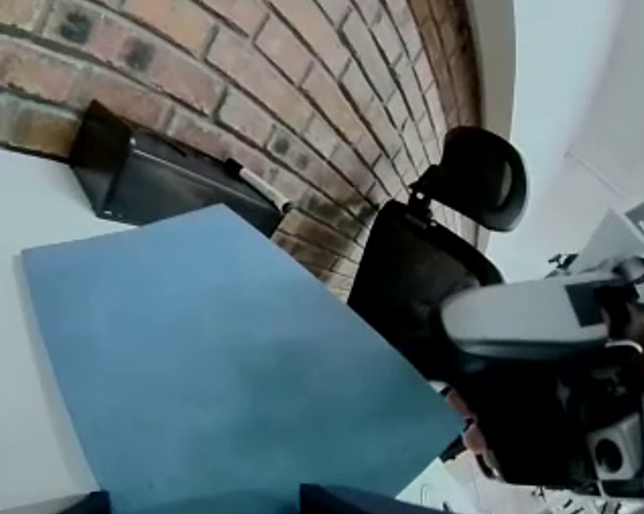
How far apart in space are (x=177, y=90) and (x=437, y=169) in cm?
58.6

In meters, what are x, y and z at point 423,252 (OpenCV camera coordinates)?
(0.230, -0.013, 0.745)

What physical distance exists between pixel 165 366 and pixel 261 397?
3.9 centimetres

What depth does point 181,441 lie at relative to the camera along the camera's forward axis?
8.4 cm

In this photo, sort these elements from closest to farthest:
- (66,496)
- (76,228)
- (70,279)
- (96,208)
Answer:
(66,496) → (70,279) → (76,228) → (96,208)

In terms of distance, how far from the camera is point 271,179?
592 millimetres

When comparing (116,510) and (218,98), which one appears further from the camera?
(218,98)

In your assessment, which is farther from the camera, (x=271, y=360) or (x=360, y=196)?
(x=360, y=196)

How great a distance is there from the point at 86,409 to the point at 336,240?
0.884m

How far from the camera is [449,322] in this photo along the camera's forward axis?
4.96 inches

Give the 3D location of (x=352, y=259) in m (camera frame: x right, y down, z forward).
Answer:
(0.105, 0.006, 1.124)

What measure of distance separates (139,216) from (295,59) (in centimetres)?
36.8

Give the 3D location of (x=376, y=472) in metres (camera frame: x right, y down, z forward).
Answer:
(0.027, 0.081, 0.106)

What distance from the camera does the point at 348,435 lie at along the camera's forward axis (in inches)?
4.36

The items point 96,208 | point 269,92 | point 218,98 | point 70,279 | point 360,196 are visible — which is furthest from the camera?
point 360,196

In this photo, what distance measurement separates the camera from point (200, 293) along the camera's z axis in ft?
0.418

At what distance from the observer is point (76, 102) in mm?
267

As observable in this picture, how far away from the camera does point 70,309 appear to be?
10.0cm

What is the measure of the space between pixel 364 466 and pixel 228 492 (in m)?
0.054

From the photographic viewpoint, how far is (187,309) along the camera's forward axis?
120mm

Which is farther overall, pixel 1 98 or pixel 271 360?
pixel 1 98

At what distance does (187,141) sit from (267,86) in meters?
0.151

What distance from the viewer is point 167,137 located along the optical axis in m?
0.379
